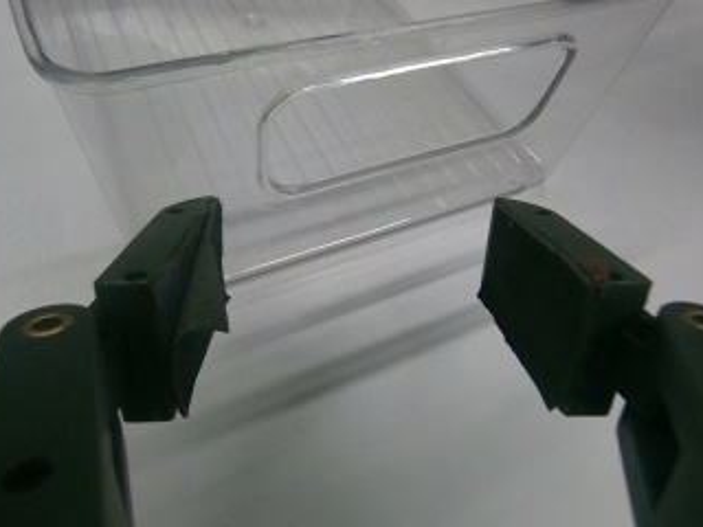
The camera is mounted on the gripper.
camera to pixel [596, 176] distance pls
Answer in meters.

0.201

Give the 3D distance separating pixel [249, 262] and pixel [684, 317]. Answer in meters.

0.116

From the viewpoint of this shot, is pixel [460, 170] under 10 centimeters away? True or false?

false

